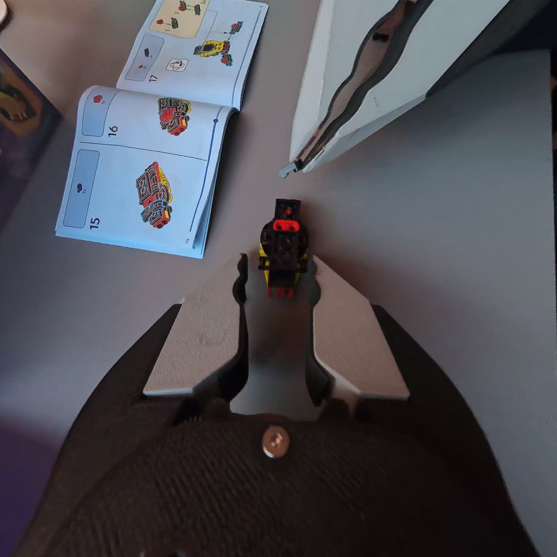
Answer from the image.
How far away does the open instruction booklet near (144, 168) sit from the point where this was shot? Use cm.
Around 15.9 cm.
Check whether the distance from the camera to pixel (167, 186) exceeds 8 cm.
Yep.
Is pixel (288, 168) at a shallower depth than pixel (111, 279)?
Yep.
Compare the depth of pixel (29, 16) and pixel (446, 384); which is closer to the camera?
Pixel (446, 384).
